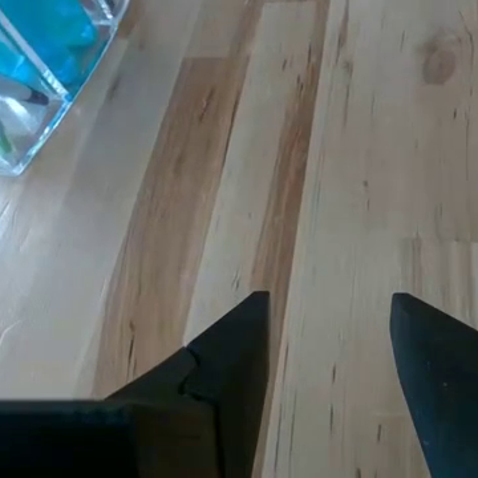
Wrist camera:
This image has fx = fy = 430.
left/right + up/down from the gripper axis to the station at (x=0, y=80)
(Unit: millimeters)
left: 179 millimeters; up: 60 millimeters

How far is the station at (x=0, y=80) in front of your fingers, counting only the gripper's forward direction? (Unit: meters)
roughly 0.168 meters

